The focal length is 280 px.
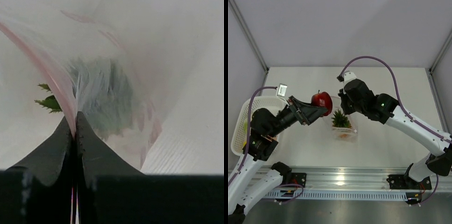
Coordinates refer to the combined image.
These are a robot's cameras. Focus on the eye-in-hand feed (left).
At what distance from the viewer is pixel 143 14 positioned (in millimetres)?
419

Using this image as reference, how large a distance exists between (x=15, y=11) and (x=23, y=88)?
0.393ft

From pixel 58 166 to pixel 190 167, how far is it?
1.225 feet

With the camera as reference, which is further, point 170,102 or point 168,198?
point 170,102

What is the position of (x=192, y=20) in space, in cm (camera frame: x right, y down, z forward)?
(11.6, -13.3, 41.7)

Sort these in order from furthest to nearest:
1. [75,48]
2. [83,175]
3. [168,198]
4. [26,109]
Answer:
[26,109] → [75,48] → [83,175] → [168,198]

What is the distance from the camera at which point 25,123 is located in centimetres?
42.8

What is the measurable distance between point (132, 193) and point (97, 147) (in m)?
0.07

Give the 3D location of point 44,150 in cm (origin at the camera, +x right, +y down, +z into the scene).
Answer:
(-2.4, 1.3, 9.7)

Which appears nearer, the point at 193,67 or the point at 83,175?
the point at 83,175

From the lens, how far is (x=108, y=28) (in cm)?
42.1

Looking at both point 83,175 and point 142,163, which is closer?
point 83,175

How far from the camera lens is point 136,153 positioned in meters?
0.40

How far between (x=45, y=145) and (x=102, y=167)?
0.03 meters

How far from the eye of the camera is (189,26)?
0.42 metres

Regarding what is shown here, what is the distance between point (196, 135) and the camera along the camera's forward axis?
1.393 ft

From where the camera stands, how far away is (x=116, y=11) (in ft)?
1.38

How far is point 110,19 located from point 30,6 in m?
0.13

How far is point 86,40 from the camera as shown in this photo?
1.305ft

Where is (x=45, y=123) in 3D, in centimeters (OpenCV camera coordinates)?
(-10.4, 1.8, 42.6)

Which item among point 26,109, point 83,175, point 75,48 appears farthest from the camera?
point 26,109

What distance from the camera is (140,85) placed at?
1.368ft

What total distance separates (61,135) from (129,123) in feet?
0.91
